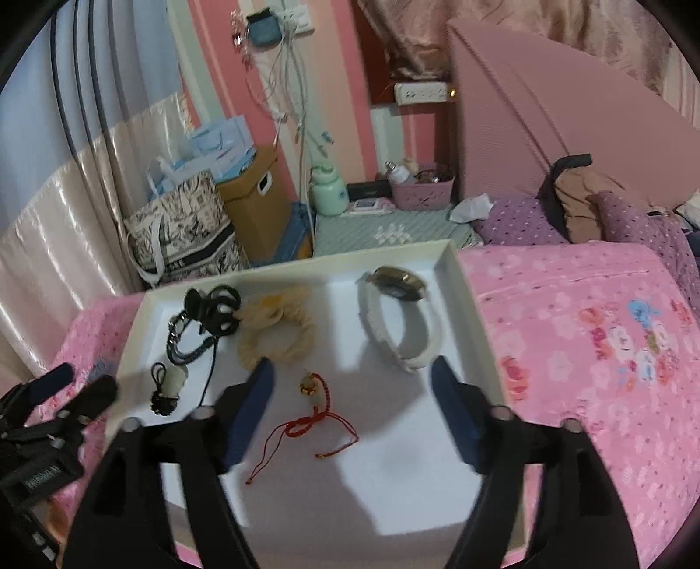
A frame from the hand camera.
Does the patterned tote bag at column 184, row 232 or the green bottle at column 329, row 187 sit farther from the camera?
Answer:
the green bottle
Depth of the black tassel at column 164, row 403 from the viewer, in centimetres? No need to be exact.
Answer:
roughly 18 cm
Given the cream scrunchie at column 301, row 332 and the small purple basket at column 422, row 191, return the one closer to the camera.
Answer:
the cream scrunchie
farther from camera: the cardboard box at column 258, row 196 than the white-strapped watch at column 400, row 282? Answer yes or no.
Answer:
yes
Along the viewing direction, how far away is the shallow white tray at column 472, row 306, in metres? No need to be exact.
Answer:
roughly 0.18 m
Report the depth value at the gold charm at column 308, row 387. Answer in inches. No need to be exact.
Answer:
roughly 7 in
